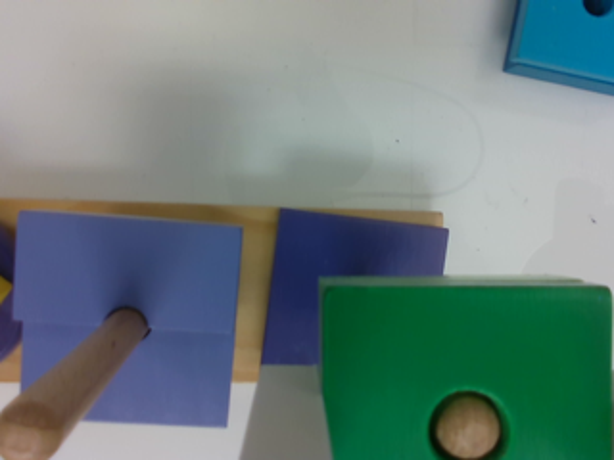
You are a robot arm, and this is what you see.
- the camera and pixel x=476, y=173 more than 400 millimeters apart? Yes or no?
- No.
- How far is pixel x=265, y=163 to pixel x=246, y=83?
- About 41 millimeters.
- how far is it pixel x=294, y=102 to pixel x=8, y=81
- About 138 millimeters.
